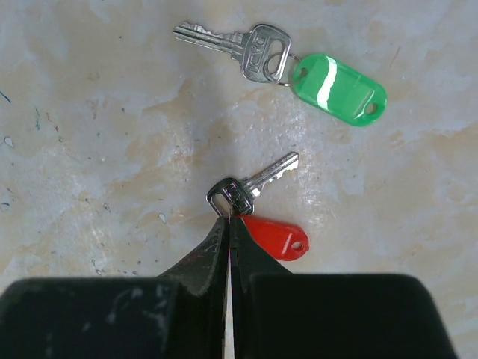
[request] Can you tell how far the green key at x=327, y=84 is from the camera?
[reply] About 13.6 centimetres
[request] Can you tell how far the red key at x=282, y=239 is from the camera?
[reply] About 16.0 centimetres
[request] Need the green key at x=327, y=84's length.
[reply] About 4.8 centimetres
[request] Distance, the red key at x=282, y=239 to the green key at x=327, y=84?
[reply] About 8.3 centimetres
